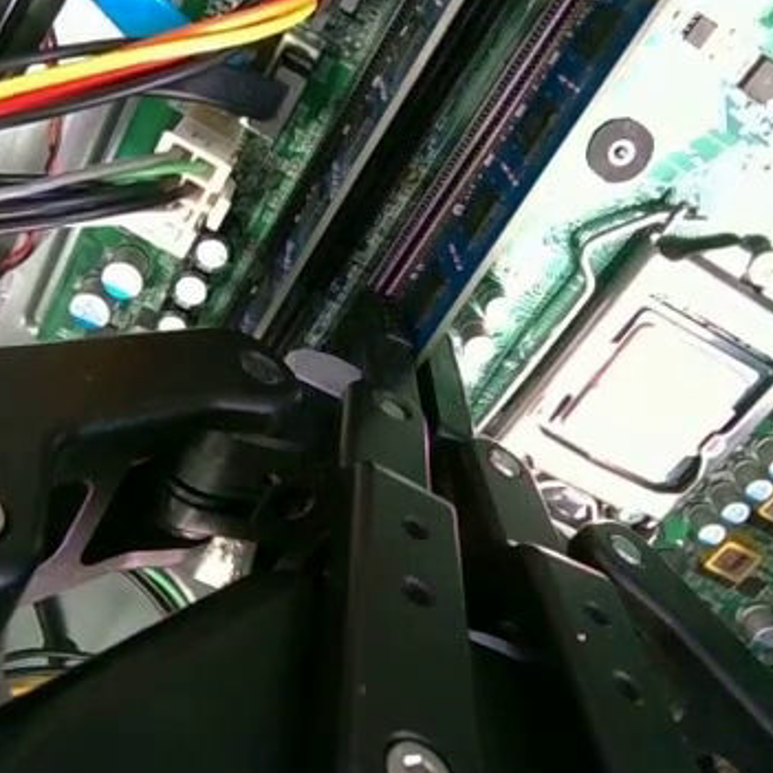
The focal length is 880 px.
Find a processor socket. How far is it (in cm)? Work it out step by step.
Location: (679, 355)
Edge pixels: (568, 483), (746, 284)
Apparent size = sqrt((746 - 568)^2 + (483 - 284)^2) = 267 px
Physical size: about 5.4 cm
Distance from the camera = focal length * physical size / apparent size = 880 * 5.4 / 267 = 17.8 cm
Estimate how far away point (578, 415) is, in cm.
18.2
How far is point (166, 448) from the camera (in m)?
0.107
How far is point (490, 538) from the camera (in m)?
0.114
